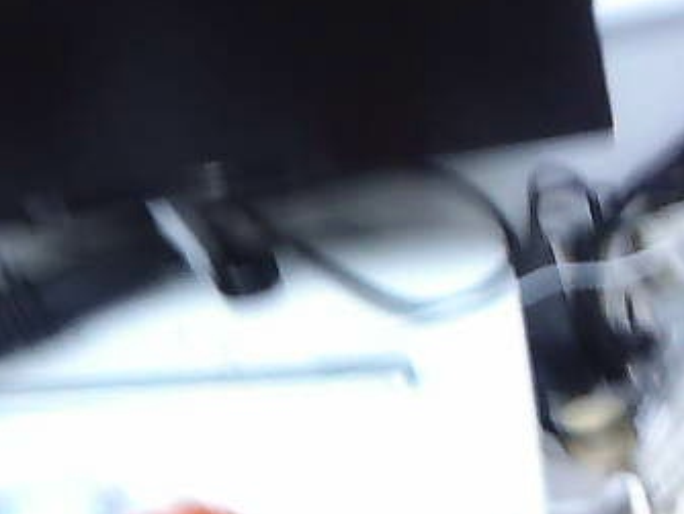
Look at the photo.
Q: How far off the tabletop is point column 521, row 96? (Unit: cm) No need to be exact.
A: Its height is 10 cm.
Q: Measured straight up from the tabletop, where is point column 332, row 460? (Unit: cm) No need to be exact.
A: It's 0 cm up.
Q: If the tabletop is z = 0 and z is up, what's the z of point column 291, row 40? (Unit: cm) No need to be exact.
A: Its height is 15 cm.
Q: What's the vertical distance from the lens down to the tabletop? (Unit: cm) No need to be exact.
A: It's 23 cm up.
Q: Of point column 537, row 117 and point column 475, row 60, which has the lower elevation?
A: Point column 537, row 117 is lower.
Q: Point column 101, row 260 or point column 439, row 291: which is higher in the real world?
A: Point column 101, row 260 is higher.
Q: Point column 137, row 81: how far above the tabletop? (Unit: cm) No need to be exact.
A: Its height is 14 cm.
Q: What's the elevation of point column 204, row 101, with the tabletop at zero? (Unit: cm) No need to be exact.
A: It's 13 cm up.
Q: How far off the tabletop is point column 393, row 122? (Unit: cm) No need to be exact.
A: Its height is 10 cm.
